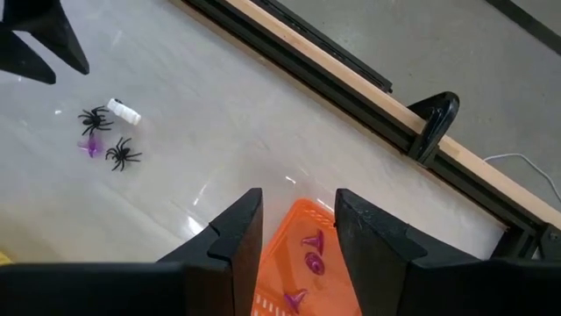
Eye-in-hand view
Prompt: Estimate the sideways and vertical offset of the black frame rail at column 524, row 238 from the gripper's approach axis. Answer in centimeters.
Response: Right 23.5 centimeters, then down 12.0 centimeters.

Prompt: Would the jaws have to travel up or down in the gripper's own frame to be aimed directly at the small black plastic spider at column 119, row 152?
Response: Down.

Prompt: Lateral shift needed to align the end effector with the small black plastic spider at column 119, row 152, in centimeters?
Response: Left 16.8 centimeters.

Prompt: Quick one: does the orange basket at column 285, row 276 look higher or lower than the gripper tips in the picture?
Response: Lower.

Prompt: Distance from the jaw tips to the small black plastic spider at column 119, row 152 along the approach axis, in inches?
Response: Approximately 6.6 inches.

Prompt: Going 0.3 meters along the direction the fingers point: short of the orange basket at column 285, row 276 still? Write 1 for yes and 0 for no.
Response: 0

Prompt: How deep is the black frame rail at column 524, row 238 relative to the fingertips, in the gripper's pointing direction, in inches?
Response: Approximately 5.5 inches.

